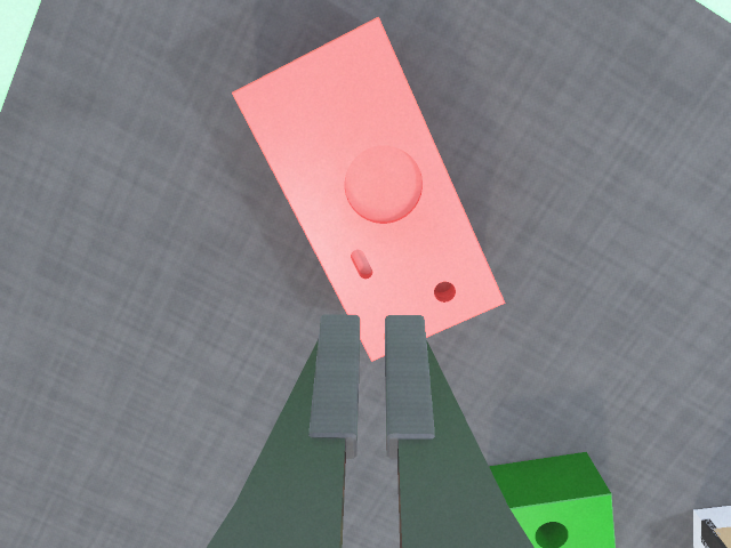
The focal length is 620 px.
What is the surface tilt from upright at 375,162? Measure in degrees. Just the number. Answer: 90
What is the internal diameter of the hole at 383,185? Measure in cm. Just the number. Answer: 2.9
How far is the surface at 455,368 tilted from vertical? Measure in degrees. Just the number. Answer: 90
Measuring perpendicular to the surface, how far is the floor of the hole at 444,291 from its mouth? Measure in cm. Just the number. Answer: 1.2
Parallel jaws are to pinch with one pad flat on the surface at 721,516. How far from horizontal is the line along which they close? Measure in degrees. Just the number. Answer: 0
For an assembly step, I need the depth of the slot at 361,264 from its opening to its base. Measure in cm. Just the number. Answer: 0.6
